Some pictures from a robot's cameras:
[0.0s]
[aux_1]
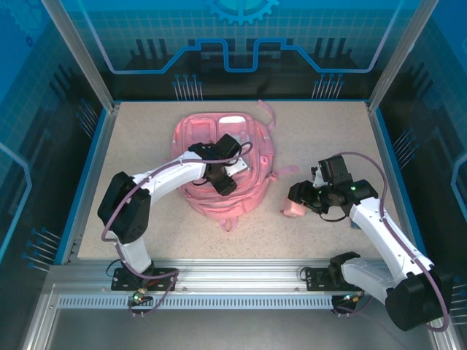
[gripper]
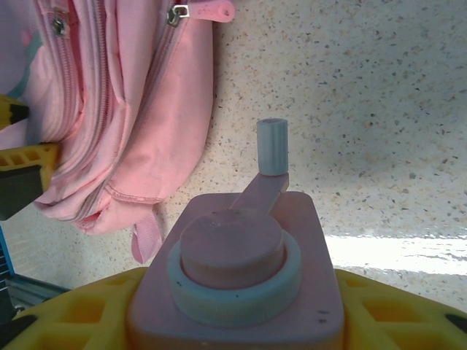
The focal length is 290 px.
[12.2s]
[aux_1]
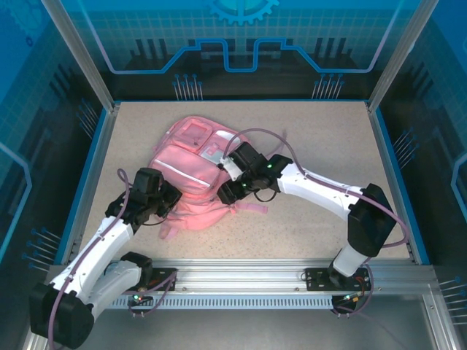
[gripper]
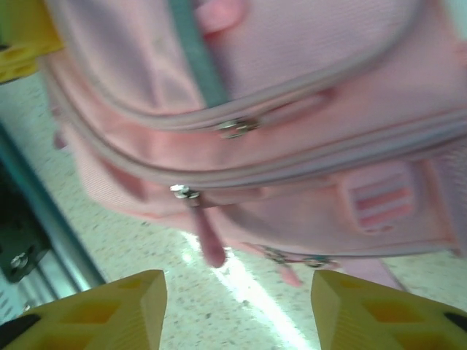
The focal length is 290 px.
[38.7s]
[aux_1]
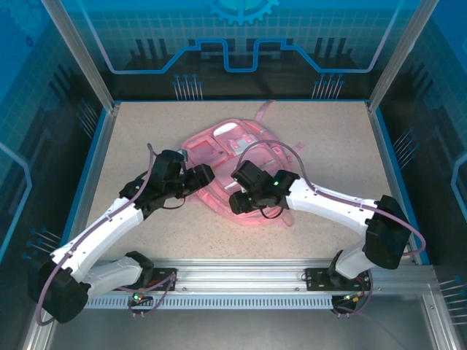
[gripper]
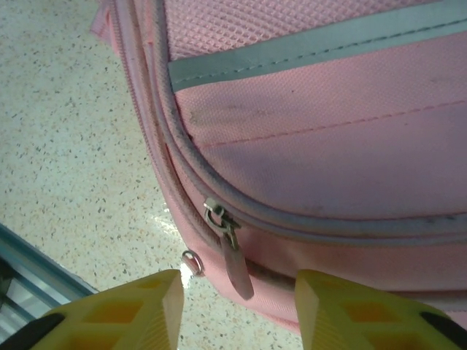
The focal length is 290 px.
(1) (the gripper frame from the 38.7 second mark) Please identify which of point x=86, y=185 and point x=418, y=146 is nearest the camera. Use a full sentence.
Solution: Between point x=86, y=185 and point x=418, y=146, the lens is nearest to point x=418, y=146.
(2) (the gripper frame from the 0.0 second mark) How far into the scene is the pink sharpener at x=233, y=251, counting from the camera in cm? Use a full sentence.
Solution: The pink sharpener at x=233, y=251 lies at roughly 6.2 cm from the camera.
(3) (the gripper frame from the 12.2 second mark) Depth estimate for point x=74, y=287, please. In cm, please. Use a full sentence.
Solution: The camera sees point x=74, y=287 at a depth of 29.2 cm.
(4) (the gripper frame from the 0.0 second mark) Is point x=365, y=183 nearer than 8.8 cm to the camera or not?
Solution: No
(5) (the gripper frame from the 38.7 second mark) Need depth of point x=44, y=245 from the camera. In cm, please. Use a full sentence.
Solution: The camera sees point x=44, y=245 at a depth of 27.0 cm.
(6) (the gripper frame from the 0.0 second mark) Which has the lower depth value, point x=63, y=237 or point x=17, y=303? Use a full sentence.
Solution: Depth-wise, of point x=63, y=237 and point x=17, y=303, the nearer is point x=63, y=237.
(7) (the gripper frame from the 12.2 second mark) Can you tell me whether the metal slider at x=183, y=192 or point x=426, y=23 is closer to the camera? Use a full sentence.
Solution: Looking at the metal slider at x=183, y=192 and point x=426, y=23, what sits nearer the lens is point x=426, y=23.
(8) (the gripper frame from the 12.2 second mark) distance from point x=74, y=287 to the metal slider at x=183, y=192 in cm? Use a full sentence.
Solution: The actual distance between point x=74, y=287 and the metal slider at x=183, y=192 is close to 23.2 cm.
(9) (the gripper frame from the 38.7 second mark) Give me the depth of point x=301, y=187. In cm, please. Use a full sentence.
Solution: In camera coordinates, point x=301, y=187 has a depth of 8.8 cm.
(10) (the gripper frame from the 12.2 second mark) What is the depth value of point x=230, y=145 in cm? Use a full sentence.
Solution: The z-distance from the camera to point x=230, y=145 is 13.2 cm.
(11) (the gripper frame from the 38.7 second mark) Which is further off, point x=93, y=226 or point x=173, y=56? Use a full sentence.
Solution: Of point x=93, y=226 and point x=173, y=56, the more remote from the camera is point x=93, y=226.
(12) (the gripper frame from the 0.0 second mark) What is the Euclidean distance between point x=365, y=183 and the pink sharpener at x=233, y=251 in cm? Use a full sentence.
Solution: The vector from point x=365, y=183 to the pink sharpener at x=233, y=251 has a length of 15.4 cm.
